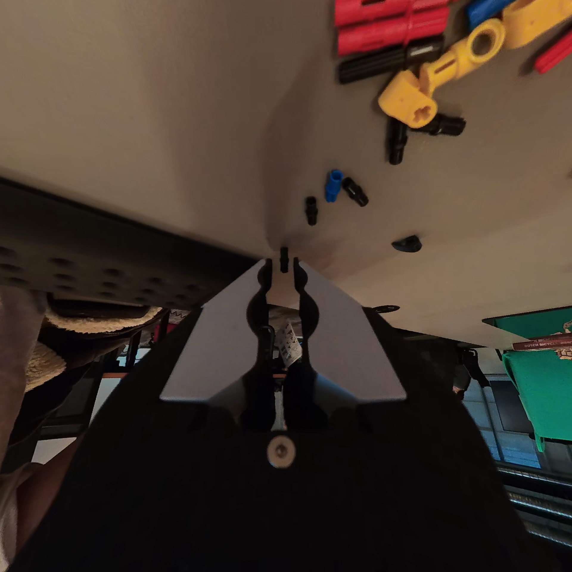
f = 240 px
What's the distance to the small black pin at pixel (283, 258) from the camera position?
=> 0.150 m
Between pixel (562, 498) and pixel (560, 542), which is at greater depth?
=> pixel (562, 498)
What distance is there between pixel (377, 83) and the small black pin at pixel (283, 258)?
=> 0.096 m
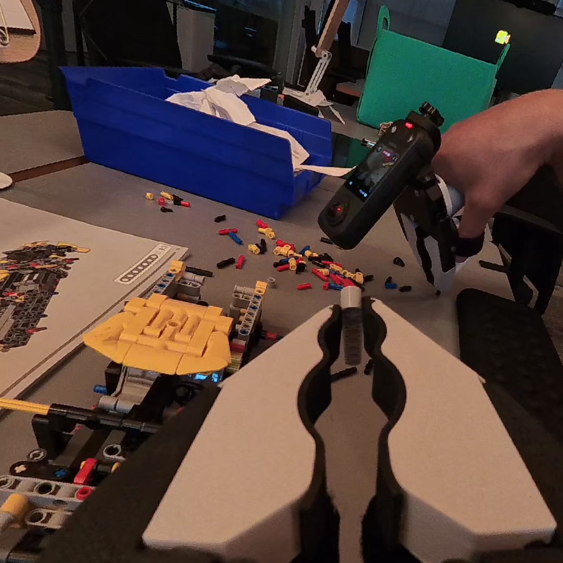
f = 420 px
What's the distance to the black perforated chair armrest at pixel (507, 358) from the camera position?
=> 0.336 m
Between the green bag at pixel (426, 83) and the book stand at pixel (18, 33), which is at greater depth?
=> the green bag
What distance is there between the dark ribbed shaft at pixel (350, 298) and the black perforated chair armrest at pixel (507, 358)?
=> 0.275 m
